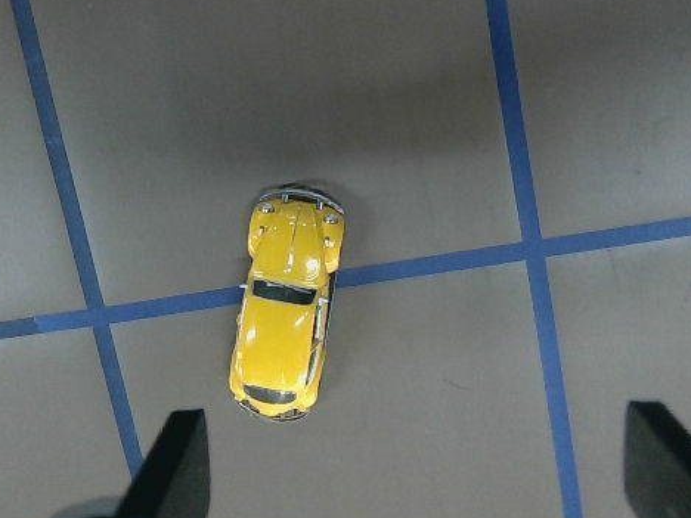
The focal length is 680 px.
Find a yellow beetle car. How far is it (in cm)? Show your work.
Position in the image: (297, 223)
Endpoints: (268, 418), (303, 186)
Size in pixels = √((303 - 268)² + (418 - 186)²) = 235 px
Actual size ≈ 12.1 cm
Depth = focal length × actual size / size in pixels = 680 × 12.1 / 235 = 35.0 cm
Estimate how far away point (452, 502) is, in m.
0.381
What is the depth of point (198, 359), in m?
0.378
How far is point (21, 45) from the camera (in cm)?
35.5
